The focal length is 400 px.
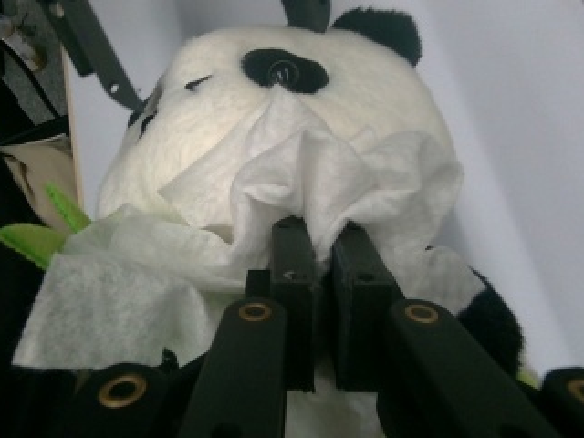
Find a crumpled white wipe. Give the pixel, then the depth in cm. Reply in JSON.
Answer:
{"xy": [291, 196], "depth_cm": 10.2}

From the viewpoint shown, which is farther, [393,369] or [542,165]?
[542,165]

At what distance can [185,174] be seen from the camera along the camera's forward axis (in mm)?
104

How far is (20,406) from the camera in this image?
0.27 meters

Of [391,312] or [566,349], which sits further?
[566,349]

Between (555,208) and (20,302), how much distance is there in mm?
347

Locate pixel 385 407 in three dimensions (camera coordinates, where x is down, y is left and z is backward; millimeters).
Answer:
(36, -18, -75)

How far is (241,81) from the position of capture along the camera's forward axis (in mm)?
109

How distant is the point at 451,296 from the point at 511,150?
149mm

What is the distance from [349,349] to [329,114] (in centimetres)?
6.4

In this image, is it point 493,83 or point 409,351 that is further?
point 493,83

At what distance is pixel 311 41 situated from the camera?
0.456ft

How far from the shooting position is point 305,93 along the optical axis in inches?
4.44

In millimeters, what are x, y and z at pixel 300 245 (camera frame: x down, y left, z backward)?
(6, -2, -91)

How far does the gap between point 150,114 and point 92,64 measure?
2.3 centimetres

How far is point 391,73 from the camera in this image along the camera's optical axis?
0.14 meters

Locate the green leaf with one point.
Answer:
(39,239)

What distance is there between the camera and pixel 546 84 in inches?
9.04

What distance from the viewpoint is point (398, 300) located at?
0.257 feet
